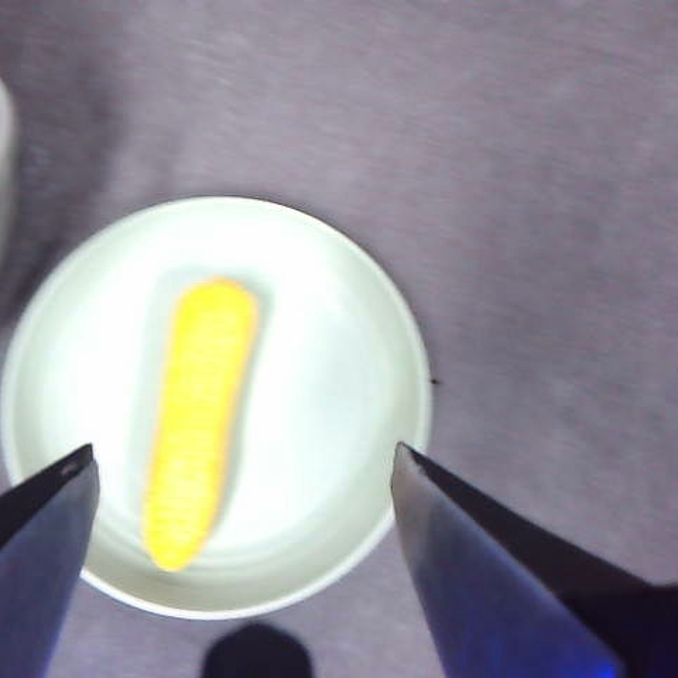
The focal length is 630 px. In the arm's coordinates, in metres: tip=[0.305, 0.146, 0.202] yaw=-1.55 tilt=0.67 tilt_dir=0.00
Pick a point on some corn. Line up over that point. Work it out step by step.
Corn: at (192, 418)
Spot straight below the gripper: (233, 502)
Offset right in the picture: about -0.020 m
Offset up in the picture: about 0.034 m
Picture right, in the arm's axes = (cos(yaw), sin(yaw)) = (cos(-1.55), sin(-1.55)) = (0.021, -1.000)
Picture up, in the arm's axes = (-sin(yaw), cos(yaw)) = (1.000, 0.021)
Move = offset right * picture right + offset up * picture up = -0.020 * (0.021, -1.000) + 0.034 * (1.000, 0.021) = (0.034, 0.021) m
Goal = tip + move = (0.305, 0.146) + (0.034, 0.021) = (0.339, 0.167) m
Length of the move = sqrt(0.034^2 + 0.021^2) = 0.040 m
Already lined up (within 0.02 m)? 0.040 >= 0.02, so no
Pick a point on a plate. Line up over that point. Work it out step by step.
Plate: at (349, 353)
Spot straight below the gripper: (233, 502)
Offset right in the picture: about 0.058 m
Offset up in the picture: about 0.075 m
Picture right, in the arm's axes = (cos(yaw), sin(yaw)) = (cos(-1.55), sin(-1.55)) = (0.021, -1.000)
Picture up, in the arm's axes = (-sin(yaw), cos(yaw)) = (1.000, 0.021)
Move = offset right * picture right + offset up * picture up = 0.058 * (0.021, -1.000) + 0.075 * (1.000, 0.021) = (0.076, -0.056) m
Goal = tip + move = (0.305, 0.146) + (0.076, -0.056) = (0.381, 0.090) m
Length of the move = sqrt(0.076^2 + (-0.056)^2) = 0.094 m
Already lined up (within 0.02 m)? 0.094 >= 0.02, so no
